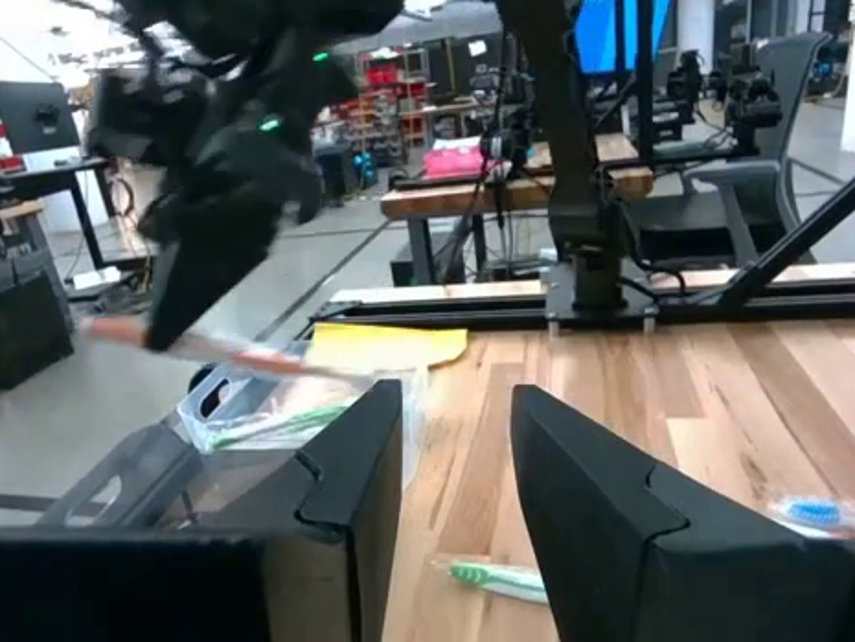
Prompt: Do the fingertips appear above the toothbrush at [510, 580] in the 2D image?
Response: Yes.

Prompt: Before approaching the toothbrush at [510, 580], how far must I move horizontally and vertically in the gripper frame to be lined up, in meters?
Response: Shift 0.056 meters right and 0.235 meters down.

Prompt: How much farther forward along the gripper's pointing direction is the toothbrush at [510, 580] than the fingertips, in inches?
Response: Close to 8.1 inches.

